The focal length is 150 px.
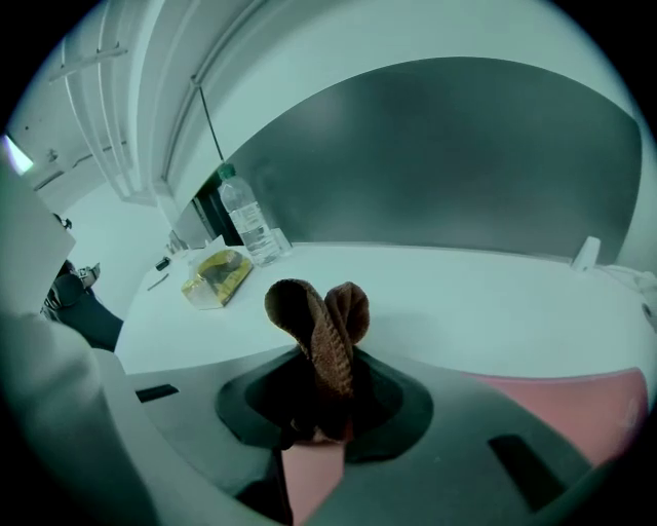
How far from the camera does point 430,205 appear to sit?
0.176 meters

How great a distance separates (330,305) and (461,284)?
16.6 centimetres

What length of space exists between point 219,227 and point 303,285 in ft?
6.153

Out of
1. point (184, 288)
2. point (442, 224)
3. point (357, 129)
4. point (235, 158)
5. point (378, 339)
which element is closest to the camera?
point (378, 339)

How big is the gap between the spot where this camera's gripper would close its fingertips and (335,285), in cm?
11.4

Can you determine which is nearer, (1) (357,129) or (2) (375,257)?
(1) (357,129)

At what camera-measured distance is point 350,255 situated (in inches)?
10.48

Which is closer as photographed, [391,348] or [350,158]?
[391,348]

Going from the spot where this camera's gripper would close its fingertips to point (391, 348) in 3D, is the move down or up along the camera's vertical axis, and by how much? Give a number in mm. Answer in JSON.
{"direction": "down", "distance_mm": 20}

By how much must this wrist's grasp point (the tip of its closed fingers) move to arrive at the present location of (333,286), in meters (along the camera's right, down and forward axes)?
(0.013, -0.025, 0.109)

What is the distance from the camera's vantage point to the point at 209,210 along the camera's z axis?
1349mm

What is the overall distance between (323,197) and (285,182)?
82 millimetres

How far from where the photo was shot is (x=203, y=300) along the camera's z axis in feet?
0.779

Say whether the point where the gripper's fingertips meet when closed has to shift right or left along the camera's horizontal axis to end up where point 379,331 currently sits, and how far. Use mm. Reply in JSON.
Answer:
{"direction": "right", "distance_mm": 56}

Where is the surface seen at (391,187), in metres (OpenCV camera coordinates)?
(0.085, -0.106, 0.187)

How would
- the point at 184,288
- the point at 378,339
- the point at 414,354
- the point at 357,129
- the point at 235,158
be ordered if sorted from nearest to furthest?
the point at 414,354, the point at 378,339, the point at 357,129, the point at 184,288, the point at 235,158

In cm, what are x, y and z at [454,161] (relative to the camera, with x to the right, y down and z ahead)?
(14.5, -12.1, 13.0)

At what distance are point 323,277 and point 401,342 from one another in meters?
0.144

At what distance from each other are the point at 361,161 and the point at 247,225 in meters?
0.230

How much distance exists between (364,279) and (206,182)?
1.392 metres

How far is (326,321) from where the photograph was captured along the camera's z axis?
0.264 ft

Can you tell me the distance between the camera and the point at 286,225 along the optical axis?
33.1cm

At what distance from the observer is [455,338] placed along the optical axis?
108 mm

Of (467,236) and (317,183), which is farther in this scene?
(317,183)

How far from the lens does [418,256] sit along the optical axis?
212 millimetres

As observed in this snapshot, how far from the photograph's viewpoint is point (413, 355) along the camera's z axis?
111mm

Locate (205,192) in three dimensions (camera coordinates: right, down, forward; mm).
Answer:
(-1177, -708, 1176)
